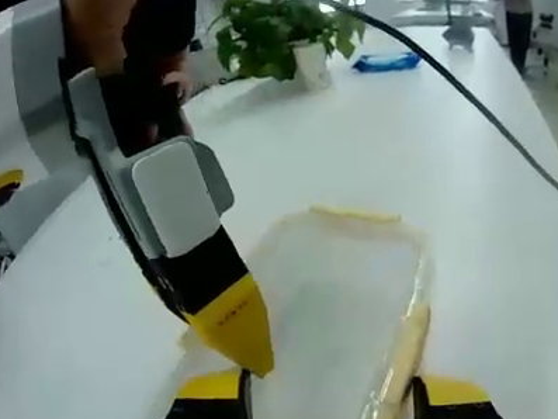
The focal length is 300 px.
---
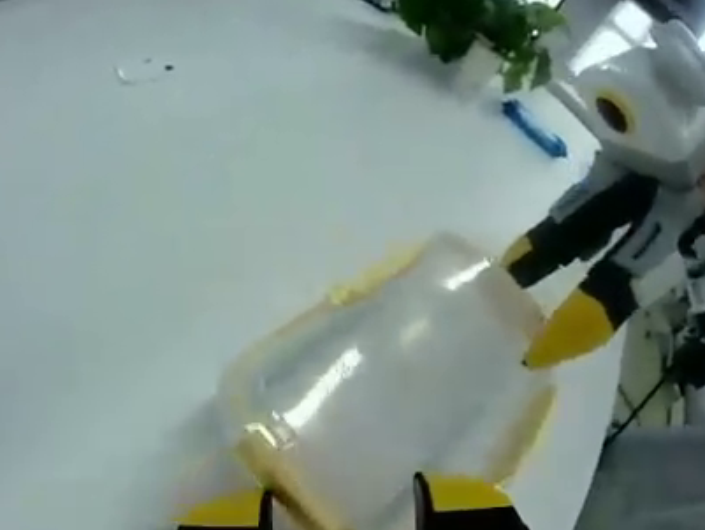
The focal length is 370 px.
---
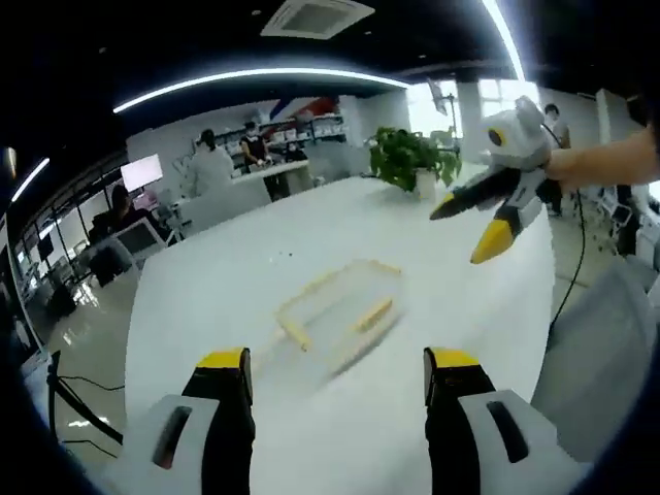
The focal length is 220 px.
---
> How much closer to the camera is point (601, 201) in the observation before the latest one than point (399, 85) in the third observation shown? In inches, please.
151.4 in
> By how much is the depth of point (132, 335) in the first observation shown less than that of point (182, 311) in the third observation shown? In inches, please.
5.2 in
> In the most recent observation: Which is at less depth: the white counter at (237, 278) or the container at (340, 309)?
The container
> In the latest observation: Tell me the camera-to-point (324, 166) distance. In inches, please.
95.5 in
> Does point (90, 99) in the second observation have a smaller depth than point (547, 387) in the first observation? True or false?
False
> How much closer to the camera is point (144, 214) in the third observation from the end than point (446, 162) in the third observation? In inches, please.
25.9 in
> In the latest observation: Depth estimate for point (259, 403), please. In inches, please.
8.5 in
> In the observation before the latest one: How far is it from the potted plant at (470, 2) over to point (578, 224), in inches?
21.6 in
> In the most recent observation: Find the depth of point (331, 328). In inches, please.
13.0 in
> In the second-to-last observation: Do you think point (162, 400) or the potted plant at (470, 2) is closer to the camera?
Point (162, 400)
